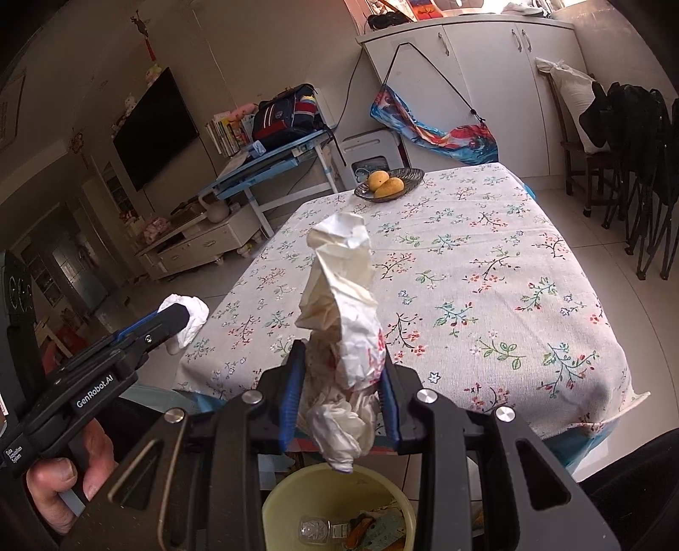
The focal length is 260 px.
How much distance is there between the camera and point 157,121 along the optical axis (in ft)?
4.773

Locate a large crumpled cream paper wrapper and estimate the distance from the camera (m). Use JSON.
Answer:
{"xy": [343, 296], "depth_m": 0.089}

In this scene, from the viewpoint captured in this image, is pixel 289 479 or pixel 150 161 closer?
pixel 289 479

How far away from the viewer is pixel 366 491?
36.3 cm

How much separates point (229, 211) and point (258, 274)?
1.480 meters

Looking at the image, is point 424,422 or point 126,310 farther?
point 126,310

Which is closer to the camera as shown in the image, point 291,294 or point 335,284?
point 335,284

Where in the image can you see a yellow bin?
(339, 509)

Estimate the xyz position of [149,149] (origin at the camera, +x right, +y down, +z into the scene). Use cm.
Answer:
(-173.1, -122.3, 165.8)

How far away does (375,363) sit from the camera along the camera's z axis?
3.52 inches

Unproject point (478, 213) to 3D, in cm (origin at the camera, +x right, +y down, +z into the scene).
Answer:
(19.9, -10.1, 32.6)

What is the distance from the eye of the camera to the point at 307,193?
1497 mm

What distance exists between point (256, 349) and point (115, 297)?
441.0 centimetres

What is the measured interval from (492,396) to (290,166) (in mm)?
1237

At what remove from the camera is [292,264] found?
0.414 m

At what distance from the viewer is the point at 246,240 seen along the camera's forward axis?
5.619 feet

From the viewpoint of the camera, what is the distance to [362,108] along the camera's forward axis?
4.121 ft

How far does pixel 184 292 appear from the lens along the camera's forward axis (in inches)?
70.39

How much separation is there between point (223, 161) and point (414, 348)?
6.619 feet
